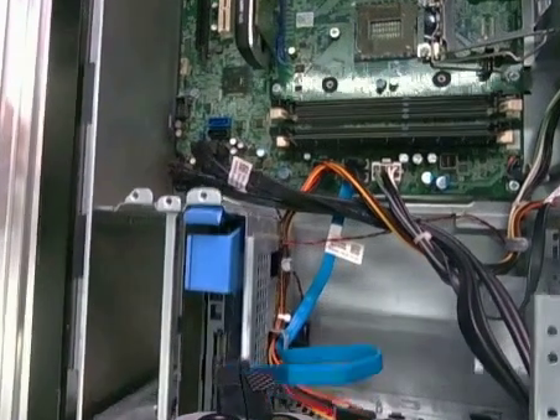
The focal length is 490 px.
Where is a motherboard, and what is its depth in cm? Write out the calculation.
Pixel: (357, 29)
Endpoints: (182, 30), (524, 52)
Span in the image = sqrt((524 - 182)^2 + (52 - 30)^2) = 343 px
Actual span ≈ 25.0 cm
Depth = focal length * actual span / span in the image = 490 * 25.0 / 343 = 35.7 cm
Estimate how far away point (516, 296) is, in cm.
26.8
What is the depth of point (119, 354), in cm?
31.4
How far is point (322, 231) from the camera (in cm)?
33.4
